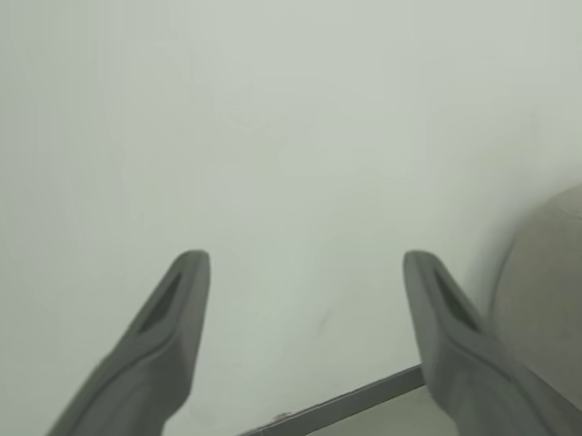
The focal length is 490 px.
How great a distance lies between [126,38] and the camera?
0.418m

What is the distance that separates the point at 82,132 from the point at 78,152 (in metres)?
0.019

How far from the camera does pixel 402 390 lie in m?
0.782

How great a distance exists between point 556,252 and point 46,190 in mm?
567

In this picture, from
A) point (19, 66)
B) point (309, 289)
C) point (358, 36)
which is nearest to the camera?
point (19, 66)

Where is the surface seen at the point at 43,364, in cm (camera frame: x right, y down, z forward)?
(-25.3, 15.0, 52.4)

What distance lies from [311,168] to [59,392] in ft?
1.180

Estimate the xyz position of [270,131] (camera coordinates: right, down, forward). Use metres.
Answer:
(-0.020, -0.089, 0.505)

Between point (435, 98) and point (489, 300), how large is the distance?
1.200ft

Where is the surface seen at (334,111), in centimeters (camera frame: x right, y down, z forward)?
(4.6, -11.4, 52.1)

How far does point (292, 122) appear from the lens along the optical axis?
50.9 centimetres

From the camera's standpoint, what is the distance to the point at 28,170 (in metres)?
0.435

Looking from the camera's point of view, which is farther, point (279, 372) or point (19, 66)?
point (279, 372)

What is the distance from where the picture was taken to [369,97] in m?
0.531

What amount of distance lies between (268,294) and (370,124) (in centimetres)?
23.3

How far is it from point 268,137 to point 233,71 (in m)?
0.076

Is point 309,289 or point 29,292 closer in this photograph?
point 29,292

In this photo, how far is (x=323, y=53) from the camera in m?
0.489

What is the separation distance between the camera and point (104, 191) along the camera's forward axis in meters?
0.468

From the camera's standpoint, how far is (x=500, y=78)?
0.587m

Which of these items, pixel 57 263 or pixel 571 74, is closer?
pixel 57 263

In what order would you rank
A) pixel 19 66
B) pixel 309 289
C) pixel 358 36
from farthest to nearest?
pixel 309 289
pixel 358 36
pixel 19 66

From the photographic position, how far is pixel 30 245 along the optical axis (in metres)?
0.465
